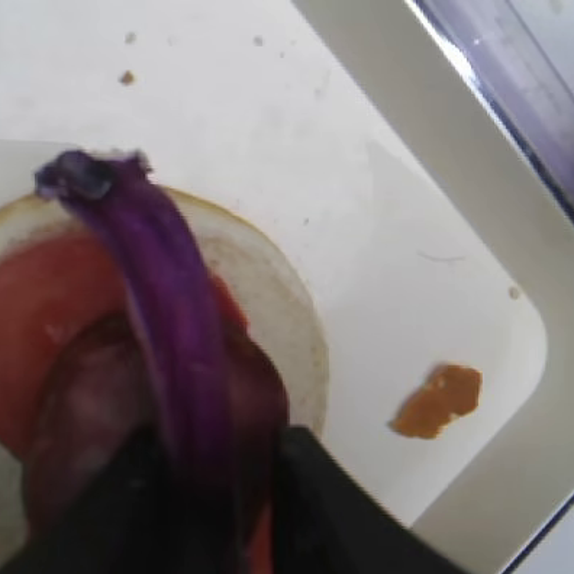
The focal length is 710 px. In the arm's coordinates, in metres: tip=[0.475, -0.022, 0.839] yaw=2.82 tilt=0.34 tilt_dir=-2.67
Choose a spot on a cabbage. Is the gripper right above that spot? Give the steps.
Cabbage: at (174, 363)
Where the gripper would land: (223, 478)
Error right in the picture ≈ -0.010 m
Error up in the picture ≈ 0.024 m
Picture right, in the arm's axes = (cos(yaw), sin(yaw)) = (cos(2.82), sin(2.82)) = (-0.949, 0.316)
Picture up, in the arm's axes = (-sin(yaw), cos(yaw)) = (-0.316, -0.949)
Move = error right × picture right + error up × picture up = -0.010 × (-0.949, 0.316) + 0.024 × (-0.316, -0.949) = (0.002, -0.026) m
Goal = tip + move = (0.475, -0.022) + (0.002, -0.026) = (0.477, -0.048) m
Distance to move = √(0.002² + (-0.026)²) = 0.026 m
Lined up (within 0.02 m)? 0.026 ≥ 0.02, so no
